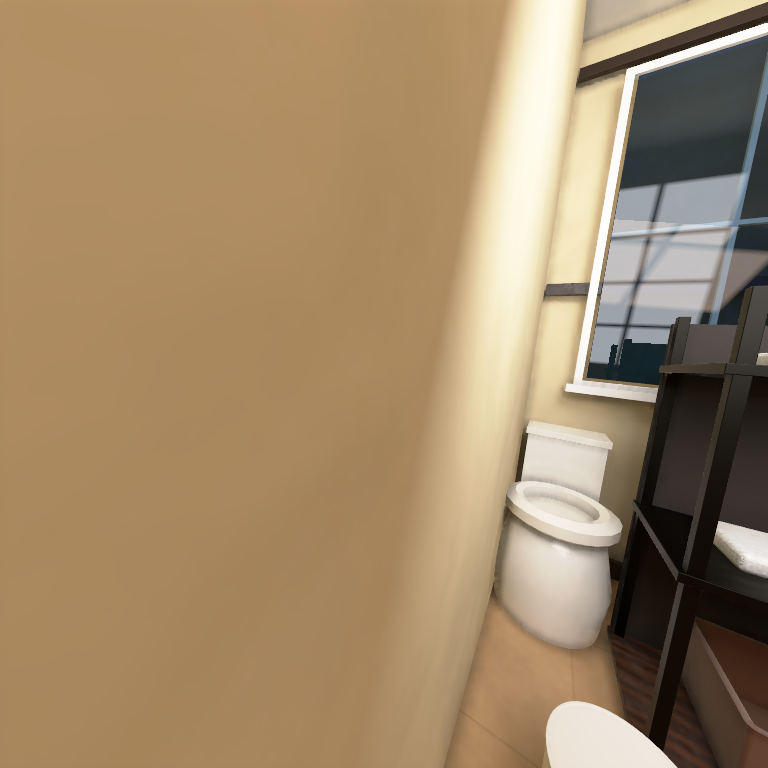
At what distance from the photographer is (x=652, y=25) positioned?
1306 millimetres

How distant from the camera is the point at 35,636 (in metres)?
0.066

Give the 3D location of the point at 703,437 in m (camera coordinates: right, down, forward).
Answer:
(1.068, 0.179, 0.937)

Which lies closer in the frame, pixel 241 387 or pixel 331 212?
pixel 241 387

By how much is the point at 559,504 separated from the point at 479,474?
1.002 m

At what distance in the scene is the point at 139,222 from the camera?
0.071 metres

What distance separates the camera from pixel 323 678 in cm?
17.4

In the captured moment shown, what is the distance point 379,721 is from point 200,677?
0.281 m

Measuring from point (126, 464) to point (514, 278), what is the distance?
2.228 feet

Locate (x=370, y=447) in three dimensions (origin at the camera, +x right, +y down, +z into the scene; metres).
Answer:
(-0.009, 0.042, 0.184)

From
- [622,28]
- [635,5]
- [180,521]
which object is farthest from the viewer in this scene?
[622,28]

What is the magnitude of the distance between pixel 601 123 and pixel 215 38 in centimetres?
214.0

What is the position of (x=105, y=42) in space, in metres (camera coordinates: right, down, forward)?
(-0.062, -0.076, 0.062)

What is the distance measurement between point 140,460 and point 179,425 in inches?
0.50

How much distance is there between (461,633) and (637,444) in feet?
4.403

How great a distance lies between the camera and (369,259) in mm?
155

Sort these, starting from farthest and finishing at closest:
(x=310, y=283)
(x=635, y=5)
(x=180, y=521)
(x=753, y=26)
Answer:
(x=635, y=5) → (x=753, y=26) → (x=310, y=283) → (x=180, y=521)

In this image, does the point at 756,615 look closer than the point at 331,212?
No

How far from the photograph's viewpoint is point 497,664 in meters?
0.965

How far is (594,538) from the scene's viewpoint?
38.84 inches

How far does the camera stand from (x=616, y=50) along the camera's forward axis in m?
1.374

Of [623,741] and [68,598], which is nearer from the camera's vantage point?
[68,598]

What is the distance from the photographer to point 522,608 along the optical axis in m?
1.104
